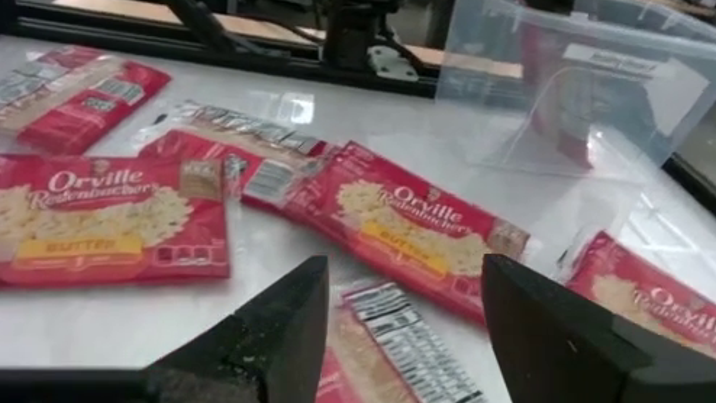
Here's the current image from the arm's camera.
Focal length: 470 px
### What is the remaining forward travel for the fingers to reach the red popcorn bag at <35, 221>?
about 137 millimetres

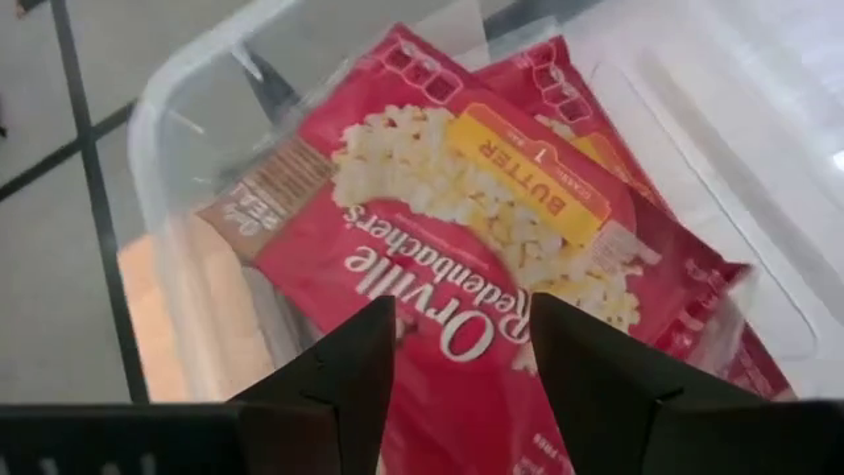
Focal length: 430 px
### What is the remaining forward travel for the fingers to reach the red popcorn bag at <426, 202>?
about 55 millimetres

